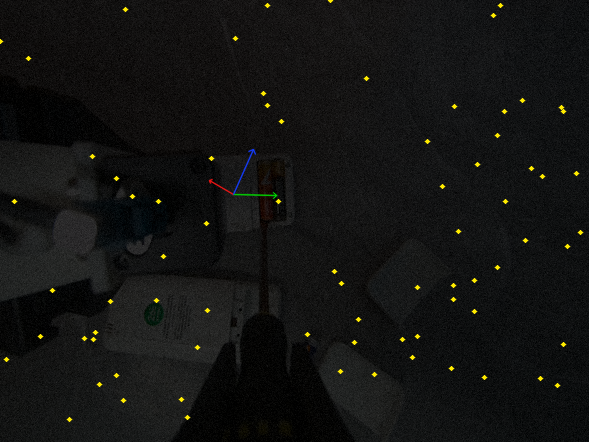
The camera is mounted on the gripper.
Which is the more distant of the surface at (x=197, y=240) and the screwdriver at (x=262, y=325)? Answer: The screwdriver at (x=262, y=325)
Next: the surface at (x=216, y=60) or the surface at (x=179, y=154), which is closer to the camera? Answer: The surface at (x=179, y=154)
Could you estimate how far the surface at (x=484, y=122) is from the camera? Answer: 0.243 m
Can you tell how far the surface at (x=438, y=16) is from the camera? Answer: 0.270 m
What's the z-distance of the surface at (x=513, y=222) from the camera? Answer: 0.223 m
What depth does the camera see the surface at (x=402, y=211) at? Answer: 0.219 m
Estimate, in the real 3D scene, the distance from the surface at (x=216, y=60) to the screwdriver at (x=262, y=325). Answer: 0.256 m
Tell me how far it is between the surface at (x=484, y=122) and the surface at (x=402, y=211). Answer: 0.111 m
